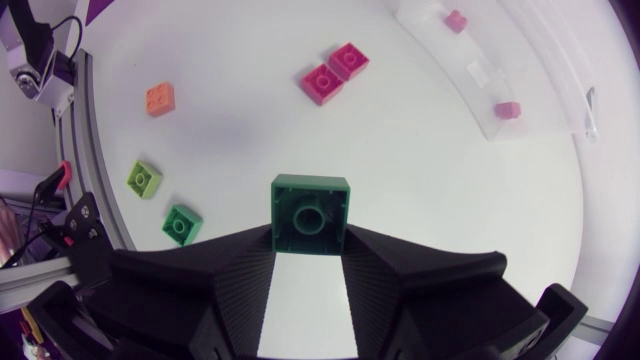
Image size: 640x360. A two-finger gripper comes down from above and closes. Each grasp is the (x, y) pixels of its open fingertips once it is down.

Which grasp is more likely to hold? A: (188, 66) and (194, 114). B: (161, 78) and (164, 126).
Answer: B

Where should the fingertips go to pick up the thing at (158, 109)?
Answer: [[144, 109], [181, 93]]

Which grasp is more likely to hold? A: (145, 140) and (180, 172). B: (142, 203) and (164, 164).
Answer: B

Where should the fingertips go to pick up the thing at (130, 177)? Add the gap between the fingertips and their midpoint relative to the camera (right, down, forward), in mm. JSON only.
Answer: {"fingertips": [[132, 164], [166, 197]], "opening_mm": 67, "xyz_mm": [-185, 13, 210]}

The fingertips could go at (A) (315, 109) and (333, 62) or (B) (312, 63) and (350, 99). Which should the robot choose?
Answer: B

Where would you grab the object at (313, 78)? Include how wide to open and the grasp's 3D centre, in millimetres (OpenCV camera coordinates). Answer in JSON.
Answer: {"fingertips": [[297, 75], [341, 108]], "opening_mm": 60, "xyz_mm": [8, -82, 232]}

